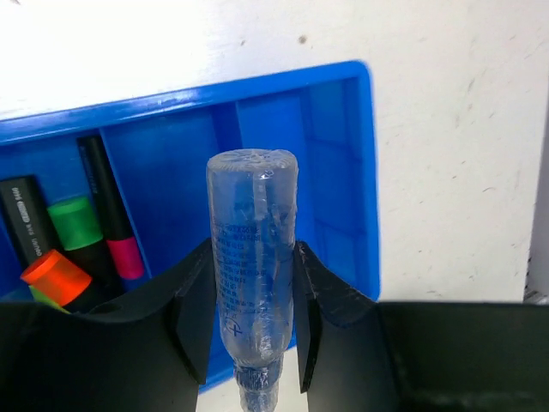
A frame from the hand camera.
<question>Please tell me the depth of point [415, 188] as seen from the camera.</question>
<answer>approximately 395 millimetres</answer>
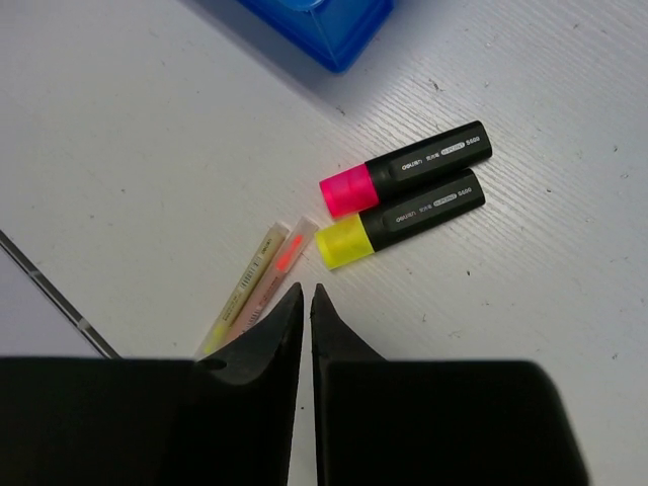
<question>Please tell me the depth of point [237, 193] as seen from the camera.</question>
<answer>approximately 281 millimetres</answer>
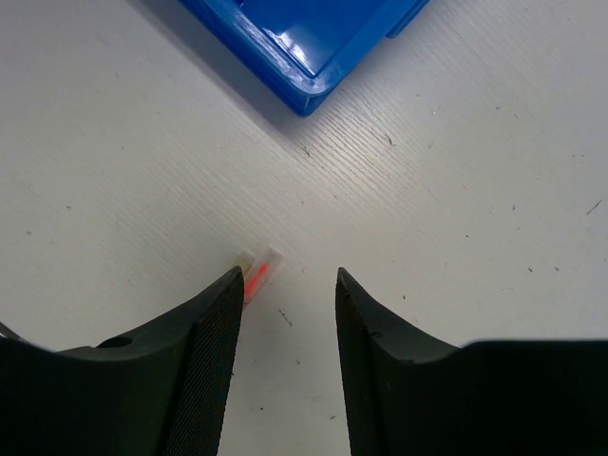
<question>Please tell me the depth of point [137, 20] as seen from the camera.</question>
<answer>approximately 254 millimetres</answer>
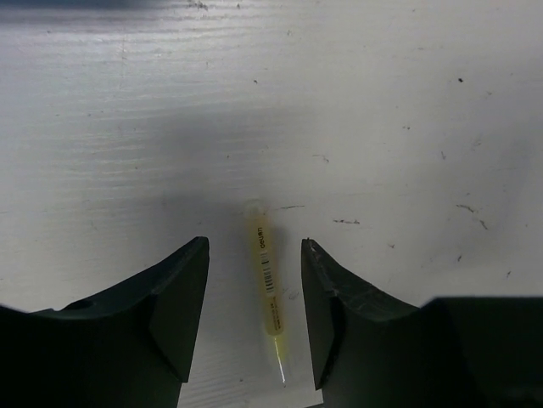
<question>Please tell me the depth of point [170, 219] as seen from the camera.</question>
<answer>approximately 159 millimetres</answer>
